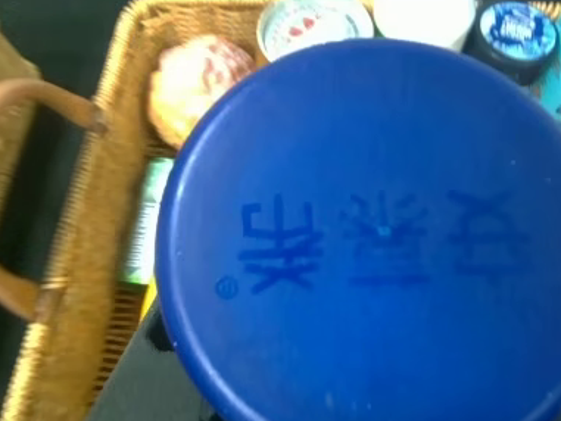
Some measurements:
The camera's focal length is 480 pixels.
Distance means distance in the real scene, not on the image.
(1) What's the straight distance from point (47, 314) over to point (284, 127)?
Solution: 8.4 inches
(2) dist point (418, 143) to point (103, 214)?
Solution: 9.7 inches
(3) Report the point-to-point distance between point (439, 227) and point (65, 240).
Solution: 9.1 inches
(4) How far is point (103, 214) from me, looking through this camera?
Solution: 11.2 inches
(5) Of the two, point (47, 314) and point (284, 127), which is closest to the camera?
Solution: point (284, 127)
(6) How far does point (65, 240) lie from the point of view of this shot?
Solution: 10.0 inches
(7) distance camera point (439, 227)
Solution: 2.6 inches
(8) Is point (545, 52) farther from the camera than point (418, 143), or is it the other way around?
Solution: point (545, 52)
